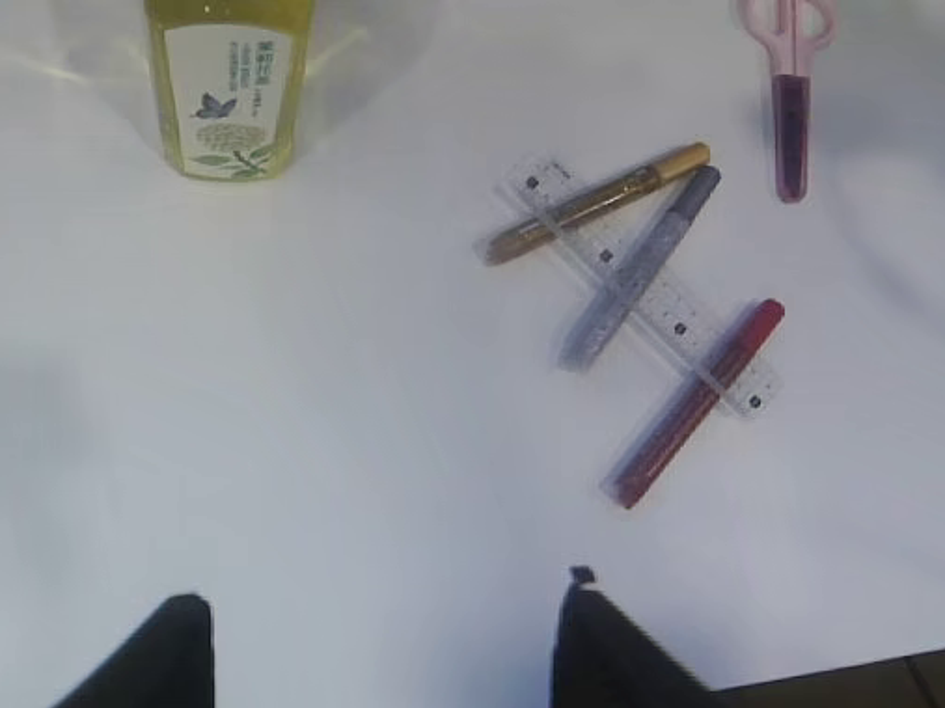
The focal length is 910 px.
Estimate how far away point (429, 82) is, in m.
0.458
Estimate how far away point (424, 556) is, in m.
0.419
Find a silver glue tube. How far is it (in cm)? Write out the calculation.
Location: (601, 321)
Endpoints: (567, 368), (711, 167)
Span in the image = √((711 − 567)² + (368 − 167)²) = 247 px
Physical span ≈ 13.0 cm
Distance = focal length × physical span ÷ span in the image = 910 × 13.0 ÷ 247 = 47.9 cm
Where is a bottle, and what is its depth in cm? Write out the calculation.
Location: (228, 56)
Endpoints: (157, 91), (299, 91)
Span in the image = 299 − 157 = 142 px
Physical span ≈ 5.5 cm
Distance = focal length × physical span ÷ span in the image = 910 × 5.5 ÷ 142 = 35.2 cm
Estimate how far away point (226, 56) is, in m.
0.325
